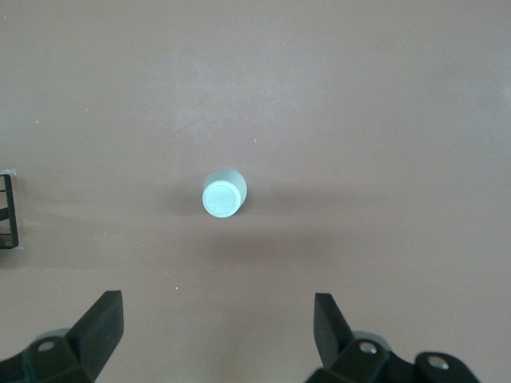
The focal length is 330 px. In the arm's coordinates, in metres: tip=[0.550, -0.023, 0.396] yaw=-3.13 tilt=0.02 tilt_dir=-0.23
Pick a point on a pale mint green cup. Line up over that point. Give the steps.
Pale mint green cup: pixel (223, 196)
Going straight down, the gripper lands at: (238, 198)
Offset right in the image ≈ -0.023 m
Offset up in the image ≈ 0.004 m
Image right, in the arm's axes = (cos(yaw), sin(yaw)) = (cos(-3.13), sin(-3.13)) = (-1.000, -0.012)
Image up, in the arm's axes = (-sin(yaw), cos(yaw)) = (0.012, -1.000)
Move = offset right × image right + offset up × image up = -0.023 × (-1.000, -0.012) + 0.004 × (0.012, -1.000) = (0.023, -0.004) m
Target = tip + move = (0.550, -0.023) + (0.023, -0.004) = (0.573, -0.027) m
Distance to move = √(0.023² + (-0.004)²) = 0.023 m
Lined up already (within 0.02 m)? 0.023 ≥ 0.02, so no
